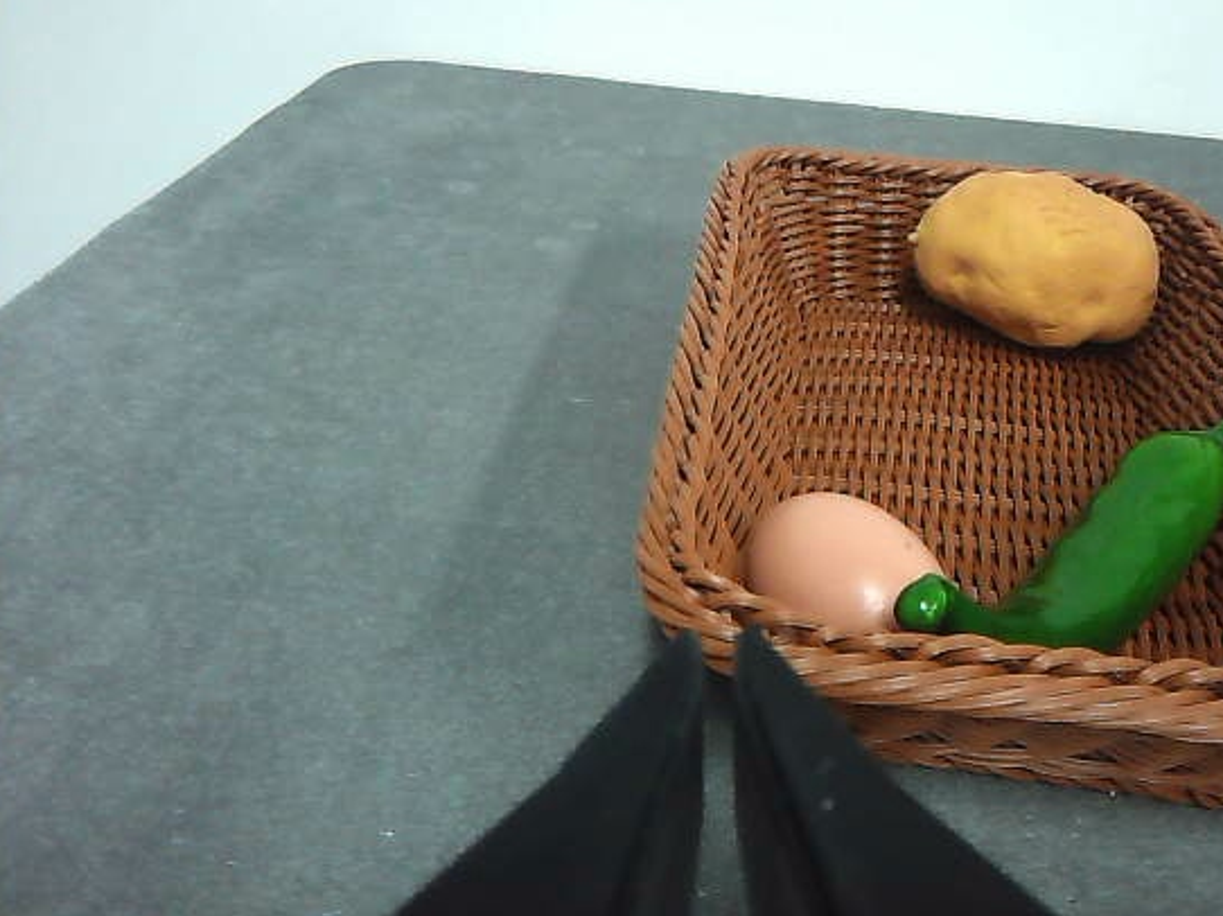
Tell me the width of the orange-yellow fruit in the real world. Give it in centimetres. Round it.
6

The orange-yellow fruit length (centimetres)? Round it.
9

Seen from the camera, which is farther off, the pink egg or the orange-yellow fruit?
orange-yellow fruit

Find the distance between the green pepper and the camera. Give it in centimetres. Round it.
27

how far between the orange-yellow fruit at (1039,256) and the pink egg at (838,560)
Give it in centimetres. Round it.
18

